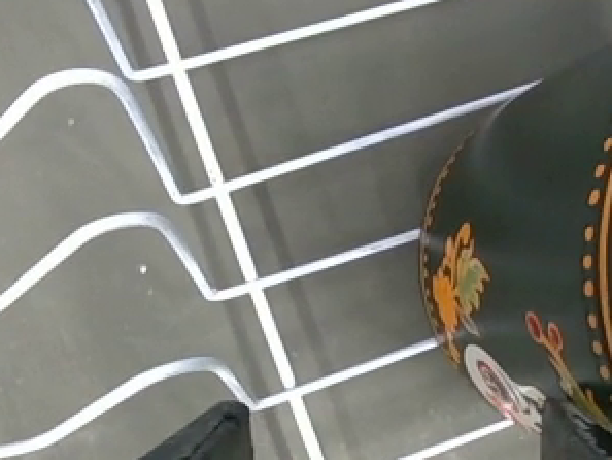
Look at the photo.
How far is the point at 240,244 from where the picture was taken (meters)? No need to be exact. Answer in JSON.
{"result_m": 0.24}
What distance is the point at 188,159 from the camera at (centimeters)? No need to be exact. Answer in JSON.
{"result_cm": 24}
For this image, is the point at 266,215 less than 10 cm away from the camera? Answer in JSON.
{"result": false}
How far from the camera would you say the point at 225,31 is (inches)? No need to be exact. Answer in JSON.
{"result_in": 9}
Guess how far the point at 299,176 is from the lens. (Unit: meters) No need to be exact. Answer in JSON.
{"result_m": 0.24}
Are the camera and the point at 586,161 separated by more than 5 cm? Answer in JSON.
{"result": true}
